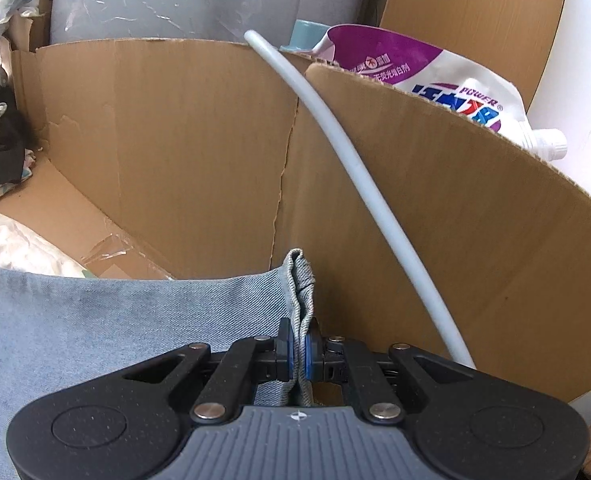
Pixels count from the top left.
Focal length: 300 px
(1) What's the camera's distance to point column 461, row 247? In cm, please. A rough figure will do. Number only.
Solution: 12
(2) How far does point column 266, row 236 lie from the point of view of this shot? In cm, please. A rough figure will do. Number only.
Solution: 19
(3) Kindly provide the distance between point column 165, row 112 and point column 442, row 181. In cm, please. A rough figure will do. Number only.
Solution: 19
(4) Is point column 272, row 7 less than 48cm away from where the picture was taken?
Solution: yes
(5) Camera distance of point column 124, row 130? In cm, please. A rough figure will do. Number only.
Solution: 23
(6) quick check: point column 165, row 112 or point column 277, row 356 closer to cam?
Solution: point column 277, row 356
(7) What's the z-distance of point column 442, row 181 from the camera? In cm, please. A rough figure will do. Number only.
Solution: 11
